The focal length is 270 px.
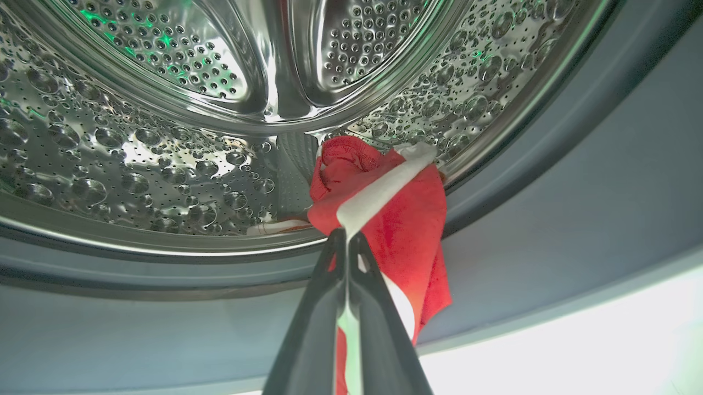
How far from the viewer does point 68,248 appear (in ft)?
0.50

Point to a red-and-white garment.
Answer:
(406, 220)

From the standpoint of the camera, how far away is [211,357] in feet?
0.48

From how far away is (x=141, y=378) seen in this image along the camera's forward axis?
0.429ft

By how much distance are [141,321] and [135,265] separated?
0.123 ft

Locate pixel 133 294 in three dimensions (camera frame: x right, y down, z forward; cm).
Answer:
(-12.8, 5.8, 15.7)

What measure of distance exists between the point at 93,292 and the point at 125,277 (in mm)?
17

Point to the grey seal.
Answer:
(549, 220)

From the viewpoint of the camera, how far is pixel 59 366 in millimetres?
117

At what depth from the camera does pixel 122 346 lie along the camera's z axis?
136 mm

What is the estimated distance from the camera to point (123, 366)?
0.13 meters

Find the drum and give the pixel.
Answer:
(137,159)

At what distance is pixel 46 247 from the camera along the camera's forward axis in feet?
0.48

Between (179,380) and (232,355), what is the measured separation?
2.7cm

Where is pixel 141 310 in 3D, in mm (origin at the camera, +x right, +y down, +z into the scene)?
(-120, 66, 152)

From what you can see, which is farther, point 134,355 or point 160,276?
point 160,276

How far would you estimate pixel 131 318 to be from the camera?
147 mm

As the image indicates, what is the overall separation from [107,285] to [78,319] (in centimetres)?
2.3
